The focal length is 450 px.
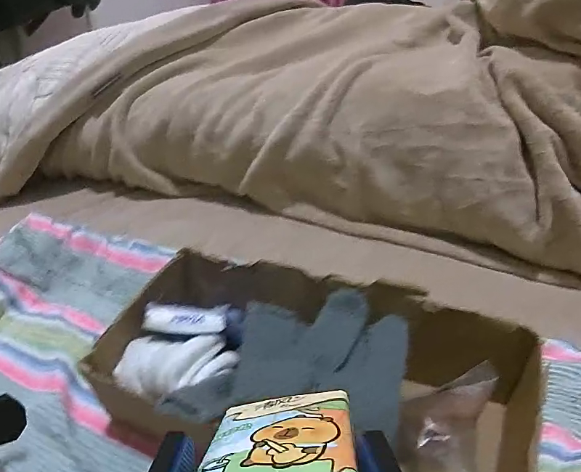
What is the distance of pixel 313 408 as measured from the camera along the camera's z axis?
12.8 cm

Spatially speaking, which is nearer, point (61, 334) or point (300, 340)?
point (300, 340)

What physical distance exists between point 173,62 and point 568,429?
0.635 m

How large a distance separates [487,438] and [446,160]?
0.281m

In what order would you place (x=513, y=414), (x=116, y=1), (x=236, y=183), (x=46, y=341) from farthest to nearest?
1. (x=116, y=1)
2. (x=236, y=183)
3. (x=46, y=341)
4. (x=513, y=414)

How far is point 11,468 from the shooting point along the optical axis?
0.223m

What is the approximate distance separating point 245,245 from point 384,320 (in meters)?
0.254

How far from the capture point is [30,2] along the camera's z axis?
1.263 m

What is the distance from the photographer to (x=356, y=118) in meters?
0.470

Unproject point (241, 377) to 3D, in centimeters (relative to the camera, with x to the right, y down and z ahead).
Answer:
(-2.4, 7.0, 21.4)

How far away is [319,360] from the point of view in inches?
9.52

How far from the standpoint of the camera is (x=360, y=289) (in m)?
0.277

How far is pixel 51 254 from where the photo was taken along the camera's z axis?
1.367 ft

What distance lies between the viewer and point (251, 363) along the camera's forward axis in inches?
8.66

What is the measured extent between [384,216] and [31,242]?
1.237ft

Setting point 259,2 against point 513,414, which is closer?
point 513,414

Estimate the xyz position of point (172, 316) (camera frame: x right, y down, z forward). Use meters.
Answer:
(-0.071, 0.047, 0.261)
